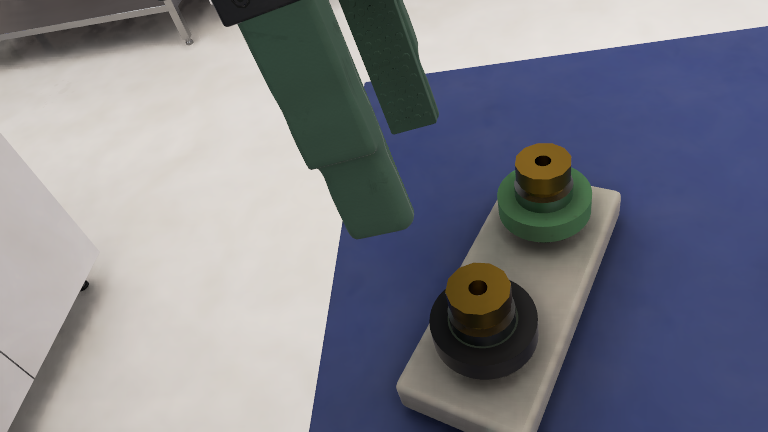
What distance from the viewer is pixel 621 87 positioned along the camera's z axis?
0.467 meters

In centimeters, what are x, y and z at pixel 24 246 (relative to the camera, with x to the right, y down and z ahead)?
(-86.4, 7.3, 144.1)

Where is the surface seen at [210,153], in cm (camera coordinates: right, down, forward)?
(-60.7, -21.9, 209.8)

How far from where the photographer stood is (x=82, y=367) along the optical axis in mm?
1552

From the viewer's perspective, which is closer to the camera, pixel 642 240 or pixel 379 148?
pixel 379 148

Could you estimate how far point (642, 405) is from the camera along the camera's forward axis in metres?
0.295

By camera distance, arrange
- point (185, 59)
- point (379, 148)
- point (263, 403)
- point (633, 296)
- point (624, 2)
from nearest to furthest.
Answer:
point (379, 148)
point (633, 296)
point (263, 403)
point (624, 2)
point (185, 59)

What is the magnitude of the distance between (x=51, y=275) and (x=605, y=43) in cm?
185.3

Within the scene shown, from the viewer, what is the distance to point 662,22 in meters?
2.082

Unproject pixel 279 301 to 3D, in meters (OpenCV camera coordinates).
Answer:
(-0.274, 0.224, 1.569)

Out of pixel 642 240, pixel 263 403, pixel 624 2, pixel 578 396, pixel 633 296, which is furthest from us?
pixel 624 2

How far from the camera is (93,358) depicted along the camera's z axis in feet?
5.136

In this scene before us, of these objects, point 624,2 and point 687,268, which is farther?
point 624,2

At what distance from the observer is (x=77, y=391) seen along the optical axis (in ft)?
4.929

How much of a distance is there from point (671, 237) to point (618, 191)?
48 mm

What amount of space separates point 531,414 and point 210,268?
1534mm

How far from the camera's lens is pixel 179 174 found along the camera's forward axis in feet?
6.726

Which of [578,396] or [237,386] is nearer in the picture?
[578,396]

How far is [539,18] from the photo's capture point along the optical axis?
7.432ft

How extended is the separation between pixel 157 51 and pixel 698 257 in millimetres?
2801

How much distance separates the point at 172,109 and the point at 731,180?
227.6 cm

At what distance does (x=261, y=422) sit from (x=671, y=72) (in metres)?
1.155

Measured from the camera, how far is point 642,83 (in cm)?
46.5
